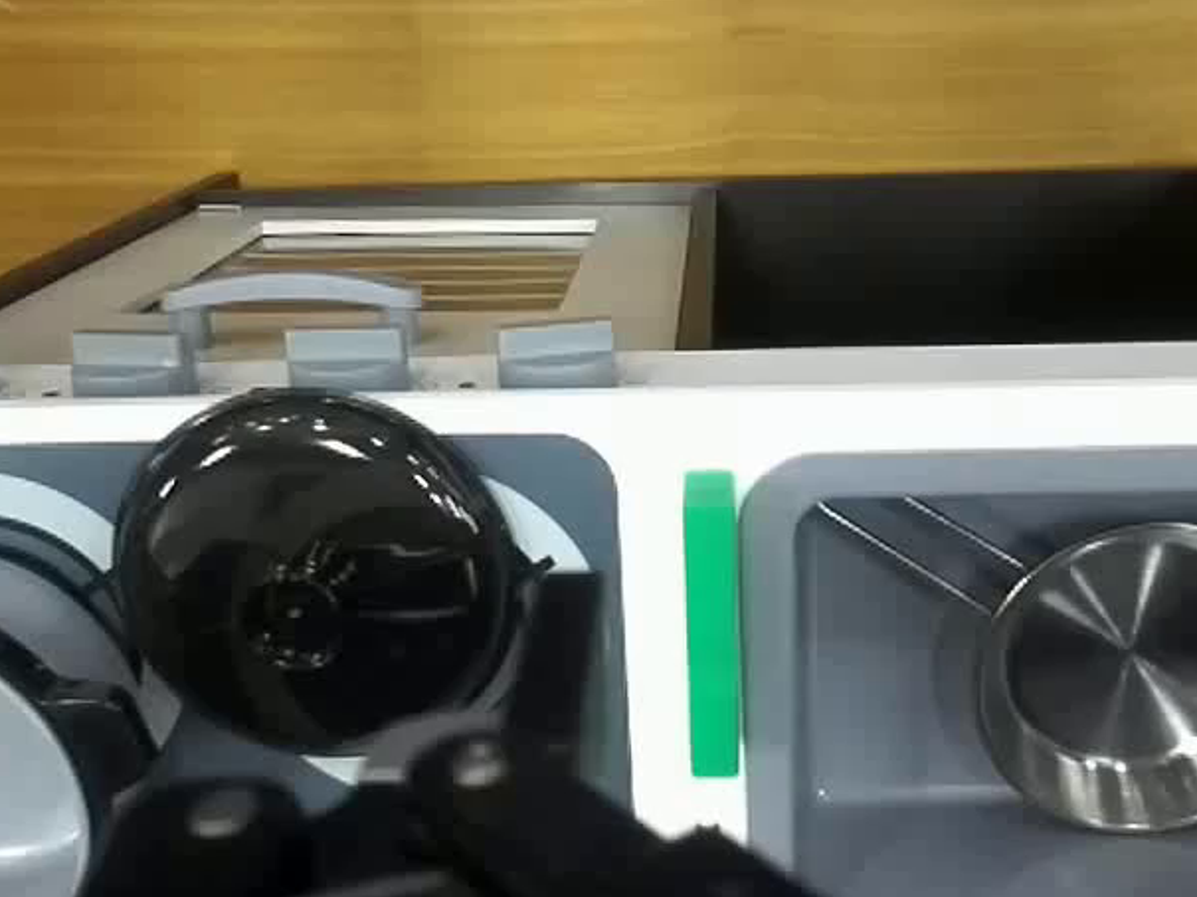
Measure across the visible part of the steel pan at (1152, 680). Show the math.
True span ≈ 10.1 cm
Edges: (1050, 814), (1074, 544)
Span in the image = √((1074 − 1050)² + (814 − 544)²) = 271 px
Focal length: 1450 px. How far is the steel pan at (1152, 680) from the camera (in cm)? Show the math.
Depth = focal length × true span ÷ span in the image = 1450 × 10.1 ÷ 271 = 54.0 cm
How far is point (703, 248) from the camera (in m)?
0.72
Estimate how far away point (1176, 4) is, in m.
0.89
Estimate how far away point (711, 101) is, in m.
0.91
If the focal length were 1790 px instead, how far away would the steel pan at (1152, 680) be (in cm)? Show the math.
Depth = focal length × true span ÷ span in the image = 1790 × 10.1 ÷ 271 = 66.7 cm
